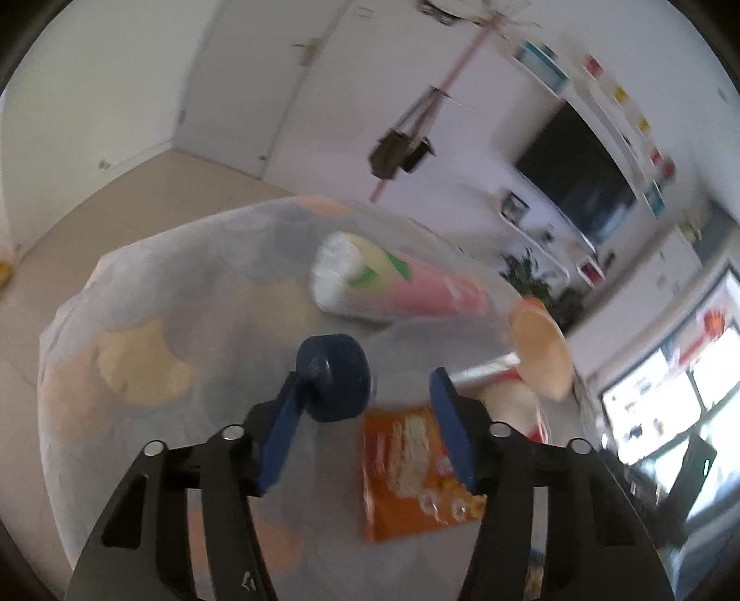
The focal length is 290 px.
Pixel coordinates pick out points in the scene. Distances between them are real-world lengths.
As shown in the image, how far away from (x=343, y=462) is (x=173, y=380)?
10.3 centimetres

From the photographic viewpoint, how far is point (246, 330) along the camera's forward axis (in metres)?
0.17

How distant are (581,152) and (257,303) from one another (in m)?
1.99

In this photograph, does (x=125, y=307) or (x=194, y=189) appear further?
(x=194, y=189)

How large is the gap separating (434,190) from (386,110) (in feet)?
1.87

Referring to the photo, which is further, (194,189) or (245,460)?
(194,189)

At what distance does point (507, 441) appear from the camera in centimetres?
6.8

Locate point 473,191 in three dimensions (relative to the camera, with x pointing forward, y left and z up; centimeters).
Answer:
(157.6, -64.2, 70.6)

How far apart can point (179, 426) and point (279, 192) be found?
178.1 centimetres

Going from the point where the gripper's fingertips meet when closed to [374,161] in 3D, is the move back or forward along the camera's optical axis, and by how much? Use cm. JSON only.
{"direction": "forward", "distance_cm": 110.8}

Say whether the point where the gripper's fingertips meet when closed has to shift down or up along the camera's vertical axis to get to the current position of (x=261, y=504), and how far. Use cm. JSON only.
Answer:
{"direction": "down", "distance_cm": 6.2}

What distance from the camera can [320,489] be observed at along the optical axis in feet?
0.42

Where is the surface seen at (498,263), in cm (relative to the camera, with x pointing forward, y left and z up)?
(192.2, -94.5, 31.2)

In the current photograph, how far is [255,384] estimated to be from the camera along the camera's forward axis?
5.81 inches

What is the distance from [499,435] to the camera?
7.1 cm

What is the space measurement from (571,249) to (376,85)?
5.886 ft

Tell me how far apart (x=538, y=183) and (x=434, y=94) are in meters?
0.87

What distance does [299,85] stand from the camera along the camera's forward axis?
1186 millimetres

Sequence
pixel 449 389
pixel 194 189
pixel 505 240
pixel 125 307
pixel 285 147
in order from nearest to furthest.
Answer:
1. pixel 449 389
2. pixel 125 307
3. pixel 194 189
4. pixel 285 147
5. pixel 505 240

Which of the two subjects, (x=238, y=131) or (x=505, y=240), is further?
(x=505, y=240)

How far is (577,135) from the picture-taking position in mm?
1148

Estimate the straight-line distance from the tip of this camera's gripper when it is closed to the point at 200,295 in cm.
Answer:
12.0

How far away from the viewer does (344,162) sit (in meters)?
1.52

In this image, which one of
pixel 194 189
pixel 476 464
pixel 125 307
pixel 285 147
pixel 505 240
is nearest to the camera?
pixel 476 464

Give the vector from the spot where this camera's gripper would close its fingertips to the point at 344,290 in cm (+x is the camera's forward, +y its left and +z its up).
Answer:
(2.6, 1.3, 4.3)

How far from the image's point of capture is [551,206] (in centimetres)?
156.7

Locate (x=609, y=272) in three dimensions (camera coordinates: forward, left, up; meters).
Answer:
(1.847, -2.129, 0.292)
